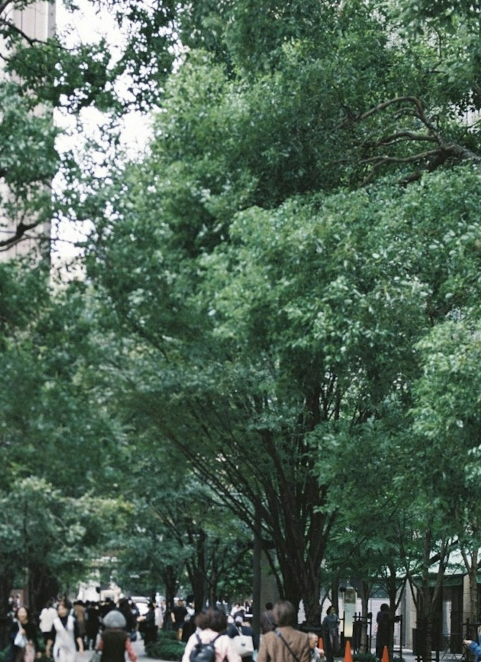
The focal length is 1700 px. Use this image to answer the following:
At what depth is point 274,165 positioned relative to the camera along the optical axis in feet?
60.6

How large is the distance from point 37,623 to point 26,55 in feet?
80.3

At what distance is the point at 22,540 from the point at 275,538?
13486 millimetres

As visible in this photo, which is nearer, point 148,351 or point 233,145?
point 233,145

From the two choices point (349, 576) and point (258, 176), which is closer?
point (258, 176)

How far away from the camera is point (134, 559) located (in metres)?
61.3

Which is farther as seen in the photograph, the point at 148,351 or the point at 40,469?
the point at 148,351

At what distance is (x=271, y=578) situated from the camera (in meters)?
40.3

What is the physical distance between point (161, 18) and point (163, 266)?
379 cm

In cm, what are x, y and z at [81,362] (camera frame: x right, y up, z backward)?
(-221, -44, -2353)

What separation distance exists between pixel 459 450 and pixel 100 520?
2843cm

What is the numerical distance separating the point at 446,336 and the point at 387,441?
768cm

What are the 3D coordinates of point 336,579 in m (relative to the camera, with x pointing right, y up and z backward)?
(2.90, -7.51, -51.31)

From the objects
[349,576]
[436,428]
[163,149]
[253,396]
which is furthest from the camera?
[349,576]

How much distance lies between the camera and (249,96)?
1824cm

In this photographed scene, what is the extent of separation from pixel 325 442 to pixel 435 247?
23.8 ft

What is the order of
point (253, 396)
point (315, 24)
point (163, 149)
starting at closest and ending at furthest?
point (315, 24), point (163, 149), point (253, 396)

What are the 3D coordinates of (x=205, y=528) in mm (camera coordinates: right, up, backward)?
(-1021, -5827, -50048)

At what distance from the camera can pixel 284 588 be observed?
99.6ft

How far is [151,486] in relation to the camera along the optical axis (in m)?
44.5

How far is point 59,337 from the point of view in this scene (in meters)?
23.3

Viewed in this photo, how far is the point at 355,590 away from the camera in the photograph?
72.4m

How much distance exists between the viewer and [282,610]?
1684 centimetres
